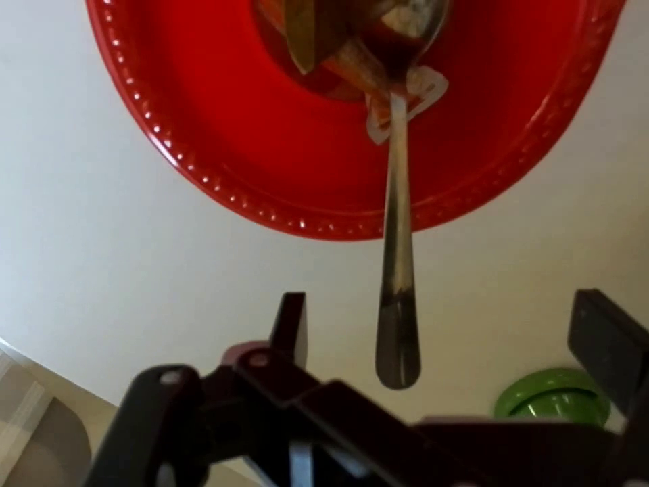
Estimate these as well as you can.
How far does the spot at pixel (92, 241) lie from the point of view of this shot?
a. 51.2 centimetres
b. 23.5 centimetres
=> b
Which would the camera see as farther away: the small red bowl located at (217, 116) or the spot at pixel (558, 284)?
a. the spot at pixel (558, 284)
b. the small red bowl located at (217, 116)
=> a
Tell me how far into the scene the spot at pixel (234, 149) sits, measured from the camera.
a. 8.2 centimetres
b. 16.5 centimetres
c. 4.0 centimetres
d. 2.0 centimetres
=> b
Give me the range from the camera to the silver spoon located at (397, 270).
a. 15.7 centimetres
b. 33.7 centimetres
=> a
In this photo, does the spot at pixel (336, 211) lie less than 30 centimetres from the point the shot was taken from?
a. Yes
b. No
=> a
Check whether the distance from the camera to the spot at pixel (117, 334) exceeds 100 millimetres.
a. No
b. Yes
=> b
